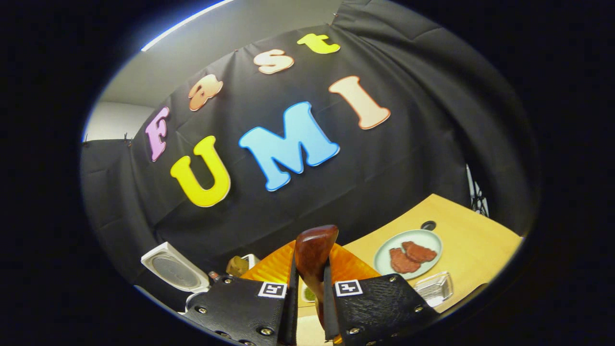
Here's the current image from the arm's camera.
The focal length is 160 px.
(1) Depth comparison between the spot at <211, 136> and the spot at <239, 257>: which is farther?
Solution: I'd go with the spot at <211, 136>.
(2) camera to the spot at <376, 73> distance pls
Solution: Depth: 0.559 meters.
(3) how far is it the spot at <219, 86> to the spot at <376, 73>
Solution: Best guess: 0.829 meters.
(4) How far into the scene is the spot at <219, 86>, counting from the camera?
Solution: Roughly 0.588 meters from the viewpoint.
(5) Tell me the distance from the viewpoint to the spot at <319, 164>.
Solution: 0.601 meters or so.
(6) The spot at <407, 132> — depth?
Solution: It's roughly 0.553 meters from the lens.
